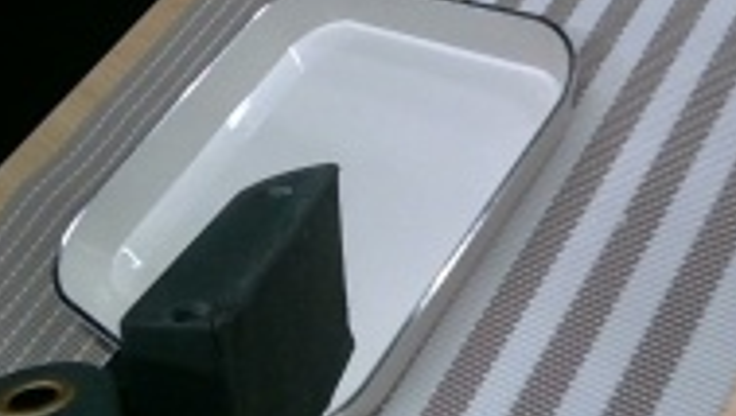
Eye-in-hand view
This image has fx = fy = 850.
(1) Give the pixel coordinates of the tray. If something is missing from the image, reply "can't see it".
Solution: x=356, y=138
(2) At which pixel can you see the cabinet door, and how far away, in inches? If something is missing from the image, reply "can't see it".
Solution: can't see it
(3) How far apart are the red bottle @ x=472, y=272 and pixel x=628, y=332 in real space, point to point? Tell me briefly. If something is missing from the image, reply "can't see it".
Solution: can't see it
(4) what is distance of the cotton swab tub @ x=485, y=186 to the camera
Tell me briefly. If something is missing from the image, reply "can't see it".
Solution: can't see it
